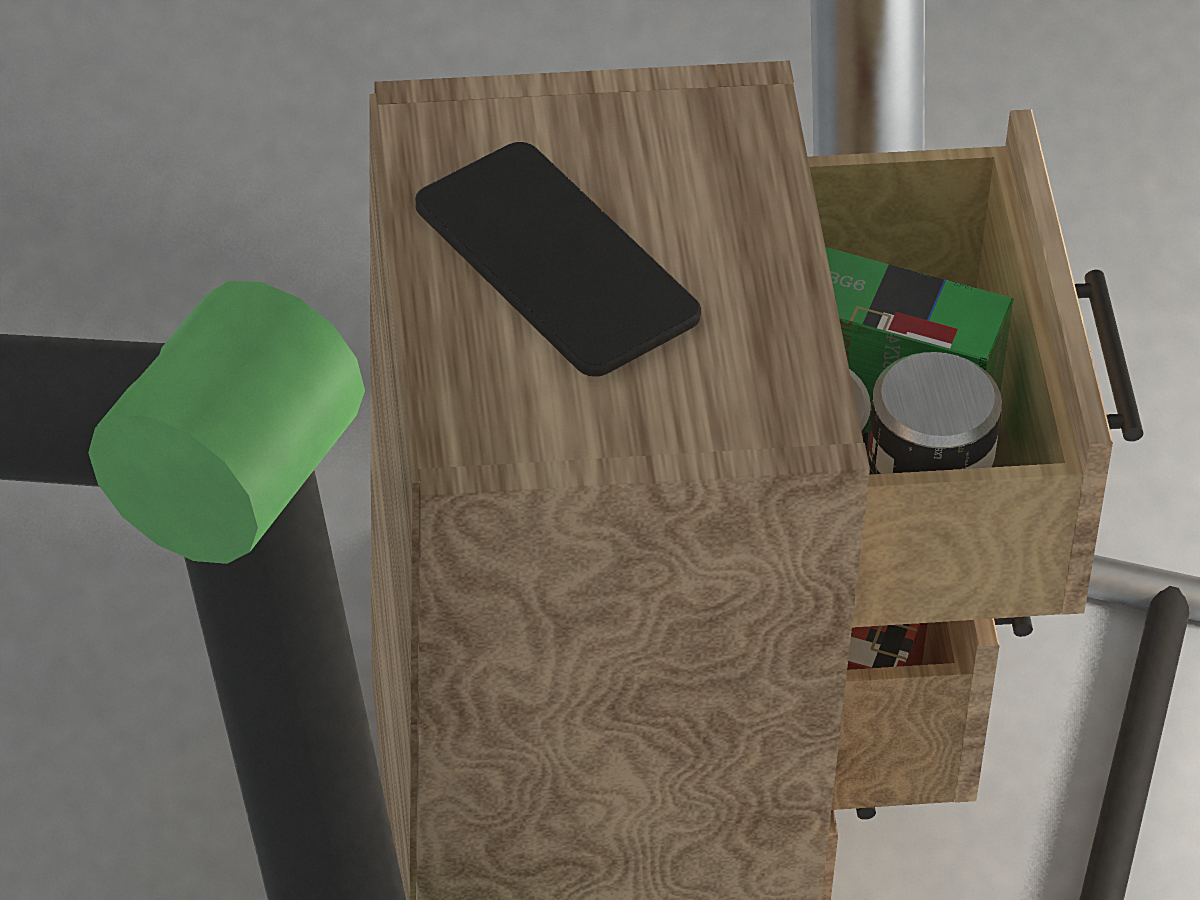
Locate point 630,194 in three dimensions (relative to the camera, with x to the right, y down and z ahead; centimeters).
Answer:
(1.6, -13.3, 248.0)

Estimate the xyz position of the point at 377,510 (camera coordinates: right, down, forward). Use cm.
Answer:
(-12.6, 3.4, 269.4)

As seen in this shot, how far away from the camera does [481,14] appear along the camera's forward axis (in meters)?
3.276

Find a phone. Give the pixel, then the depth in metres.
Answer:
[558,258], 2.435 metres

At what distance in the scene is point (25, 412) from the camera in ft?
7.367

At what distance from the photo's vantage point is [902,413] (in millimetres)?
2424

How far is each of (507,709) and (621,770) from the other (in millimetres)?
84

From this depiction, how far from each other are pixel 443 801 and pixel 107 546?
49.6 centimetres

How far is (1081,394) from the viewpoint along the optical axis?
242.1 centimetres

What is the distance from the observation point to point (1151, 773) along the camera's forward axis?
283.0cm

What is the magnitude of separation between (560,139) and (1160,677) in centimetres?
59.2

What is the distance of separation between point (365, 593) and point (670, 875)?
408 mm

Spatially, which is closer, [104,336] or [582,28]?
[104,336]

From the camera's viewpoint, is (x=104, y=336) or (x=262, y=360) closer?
(x=262, y=360)

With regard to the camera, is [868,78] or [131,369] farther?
[868,78]

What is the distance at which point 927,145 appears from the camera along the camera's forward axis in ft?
10.514

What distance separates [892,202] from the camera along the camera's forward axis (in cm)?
258.9

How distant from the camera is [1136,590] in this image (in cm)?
291.9
